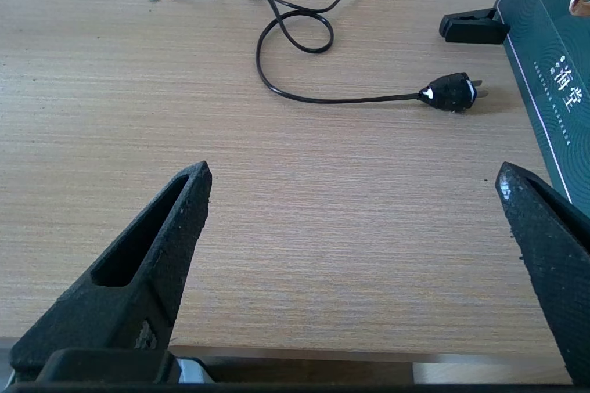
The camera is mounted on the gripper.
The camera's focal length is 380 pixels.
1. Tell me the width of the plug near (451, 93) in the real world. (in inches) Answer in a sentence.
The span of the plug near (451, 93) from edge to edge is 1.4 inches.
